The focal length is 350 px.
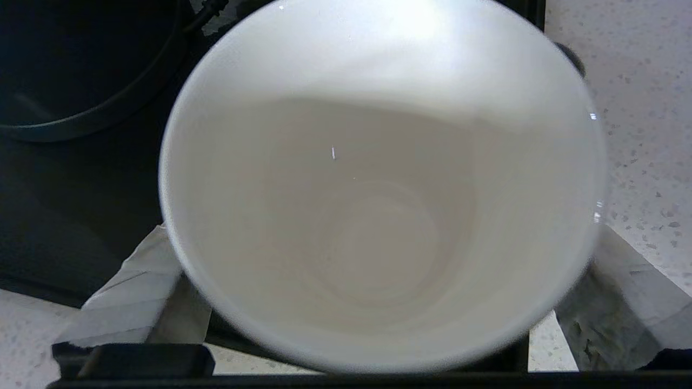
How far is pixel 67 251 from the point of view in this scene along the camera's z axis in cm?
17.7

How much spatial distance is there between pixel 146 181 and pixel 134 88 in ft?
0.181

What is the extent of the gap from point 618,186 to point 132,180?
250mm

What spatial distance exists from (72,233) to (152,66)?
0.102 m

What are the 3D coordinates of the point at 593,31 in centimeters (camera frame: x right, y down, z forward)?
(13.7, -9.2, 19.4)

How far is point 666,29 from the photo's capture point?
0.624 feet

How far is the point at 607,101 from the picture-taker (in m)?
0.180

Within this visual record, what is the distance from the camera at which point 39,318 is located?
16.9 centimetres

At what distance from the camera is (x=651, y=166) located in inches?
6.55

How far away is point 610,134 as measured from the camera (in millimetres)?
174

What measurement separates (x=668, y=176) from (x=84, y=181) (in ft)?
0.987

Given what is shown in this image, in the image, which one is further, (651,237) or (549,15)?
(549,15)

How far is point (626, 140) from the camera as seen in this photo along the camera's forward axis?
172mm

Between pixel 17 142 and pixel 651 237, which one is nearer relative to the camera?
pixel 651 237

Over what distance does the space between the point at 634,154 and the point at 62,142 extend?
310mm

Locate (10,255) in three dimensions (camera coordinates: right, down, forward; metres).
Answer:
(-0.177, 0.031, 0.178)

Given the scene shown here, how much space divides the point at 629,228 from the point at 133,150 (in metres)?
0.257

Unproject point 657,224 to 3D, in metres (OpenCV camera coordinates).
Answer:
(0.141, 0.013, 0.157)

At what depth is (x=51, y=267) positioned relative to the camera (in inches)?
6.88

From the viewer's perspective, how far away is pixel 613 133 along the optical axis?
17.4cm
